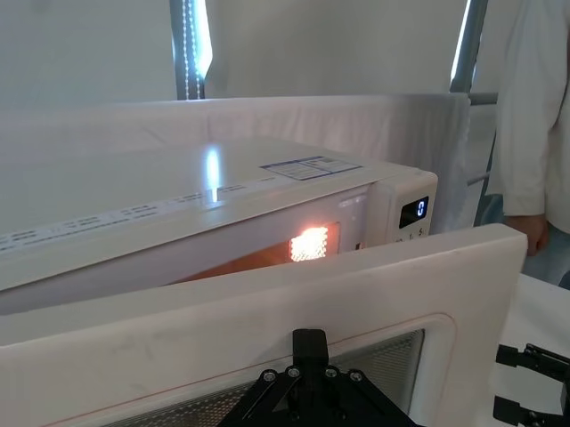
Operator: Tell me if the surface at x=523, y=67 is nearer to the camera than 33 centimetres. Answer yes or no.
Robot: No.
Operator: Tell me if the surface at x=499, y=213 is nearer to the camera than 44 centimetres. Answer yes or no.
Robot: No.
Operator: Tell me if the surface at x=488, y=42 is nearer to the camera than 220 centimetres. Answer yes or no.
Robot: Yes.
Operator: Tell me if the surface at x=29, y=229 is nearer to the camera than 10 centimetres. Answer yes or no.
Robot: No.
